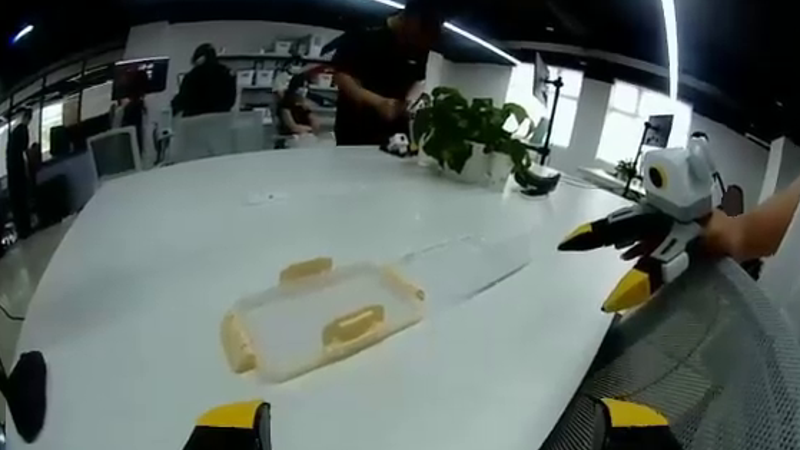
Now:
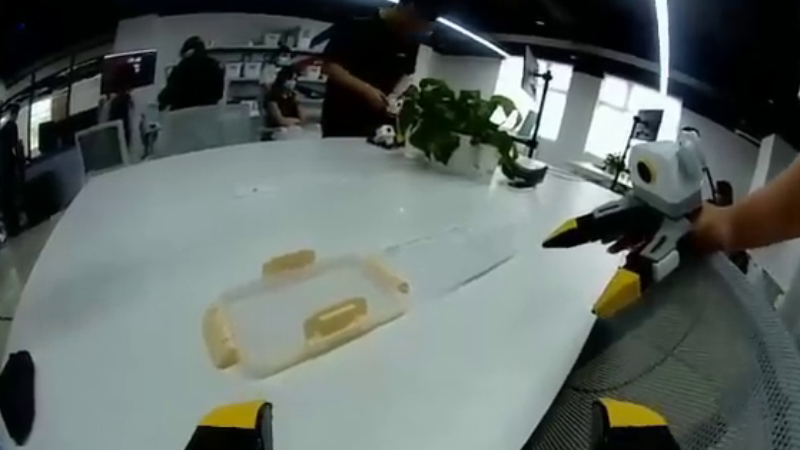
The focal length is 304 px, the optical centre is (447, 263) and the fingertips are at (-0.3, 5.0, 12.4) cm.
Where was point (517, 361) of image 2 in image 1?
[531, 370]
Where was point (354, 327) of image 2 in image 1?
[371, 334]
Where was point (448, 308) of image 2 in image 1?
[465, 316]
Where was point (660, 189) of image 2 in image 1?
[671, 194]
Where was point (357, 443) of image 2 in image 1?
[371, 447]
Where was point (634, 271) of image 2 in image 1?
[644, 271]
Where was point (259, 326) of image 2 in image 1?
[277, 333]
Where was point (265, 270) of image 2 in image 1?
[282, 277]
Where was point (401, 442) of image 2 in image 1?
[415, 447]
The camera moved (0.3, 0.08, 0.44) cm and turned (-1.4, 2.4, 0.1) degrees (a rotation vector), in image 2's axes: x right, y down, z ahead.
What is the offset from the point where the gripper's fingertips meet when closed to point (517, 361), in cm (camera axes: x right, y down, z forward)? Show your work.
Match in image 1: (531, 370)
Lens distortion: small
Without the rotation = (531, 370) rotated by (1.4, -2.4, -0.1) degrees = (517, 361)
Disparity in x = 517 - 517 = 0 px, too small to triangulate
Depth by eye: about 25.3 cm
Right of the camera: about 6.2 cm
Down from the camera: about 8.6 cm
Offset = (right, down, depth) - fingertips = (6.2, 8.6, 25.3) - (-0.3, 5.0, 12.4) = (6.5, 3.6, 12.9) cm
Would the fingertips close on that exact spot? no
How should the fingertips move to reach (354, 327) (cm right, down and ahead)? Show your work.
Match in image 1: (371, 334)
Lens distortion: small
Without the rotation = (371, 334) rotated by (1.4, -2.4, -0.1) degrees = (358, 327)
Disparity in x = 358 - 354 = 4 px, too small to triangulate
Depth by eye: about 24.0 cm
Right of the camera: about -7.7 cm
Down from the camera: about 5.3 cm
Offset = (right, down, depth) - fingertips = (-7.7, 5.3, 24.0) - (-0.3, 5.0, 12.4) = (-7.4, 0.3, 11.6) cm
Would the fingertips close on that exact spot? no
